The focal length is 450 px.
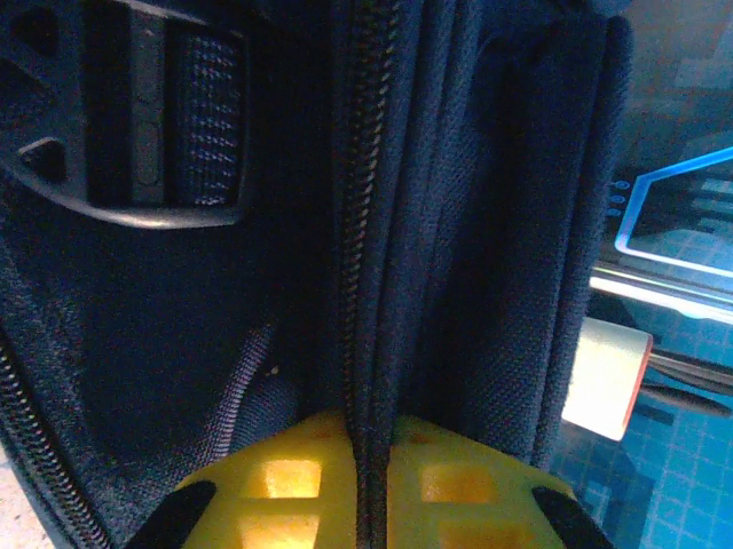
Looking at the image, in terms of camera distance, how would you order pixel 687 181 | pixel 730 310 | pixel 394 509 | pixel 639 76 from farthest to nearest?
pixel 730 310 → pixel 687 181 → pixel 639 76 → pixel 394 509

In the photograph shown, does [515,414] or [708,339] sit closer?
[515,414]

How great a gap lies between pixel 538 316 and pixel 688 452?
2.687ft

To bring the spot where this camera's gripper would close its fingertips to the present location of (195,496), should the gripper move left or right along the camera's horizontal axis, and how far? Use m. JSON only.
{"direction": "left", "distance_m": 0.025}

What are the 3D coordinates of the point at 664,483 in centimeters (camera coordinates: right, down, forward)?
(46.7, 32.8, 69.0)

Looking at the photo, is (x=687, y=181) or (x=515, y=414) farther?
(x=687, y=181)

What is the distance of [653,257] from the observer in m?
0.728

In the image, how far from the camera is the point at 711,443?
0.689 meters

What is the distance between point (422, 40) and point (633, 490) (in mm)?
847

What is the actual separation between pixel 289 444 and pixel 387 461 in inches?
0.67

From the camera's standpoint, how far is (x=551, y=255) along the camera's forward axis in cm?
8.6

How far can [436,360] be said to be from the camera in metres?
0.096

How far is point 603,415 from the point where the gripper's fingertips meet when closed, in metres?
0.517

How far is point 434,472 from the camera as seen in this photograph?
0.070 meters

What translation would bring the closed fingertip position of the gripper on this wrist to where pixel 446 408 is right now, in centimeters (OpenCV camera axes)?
(1.5, -0.6, 0.0)

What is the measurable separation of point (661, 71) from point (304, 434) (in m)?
0.512

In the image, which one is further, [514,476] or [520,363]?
[520,363]

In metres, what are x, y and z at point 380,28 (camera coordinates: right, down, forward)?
(0.002, -0.035, 0.063)

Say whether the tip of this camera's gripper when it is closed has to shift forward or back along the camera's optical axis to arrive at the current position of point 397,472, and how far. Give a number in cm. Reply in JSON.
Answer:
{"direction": "back", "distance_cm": 2.7}

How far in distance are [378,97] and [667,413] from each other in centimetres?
85.8

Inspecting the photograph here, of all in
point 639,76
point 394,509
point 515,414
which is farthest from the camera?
point 639,76

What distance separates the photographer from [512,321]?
0.287 feet

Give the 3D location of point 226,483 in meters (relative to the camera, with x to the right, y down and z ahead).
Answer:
(-0.020, 0.030, 0.064)

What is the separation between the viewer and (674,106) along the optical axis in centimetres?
46.1

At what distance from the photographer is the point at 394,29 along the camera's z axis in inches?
2.49

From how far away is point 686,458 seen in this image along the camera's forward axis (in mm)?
693

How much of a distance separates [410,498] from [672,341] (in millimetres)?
872
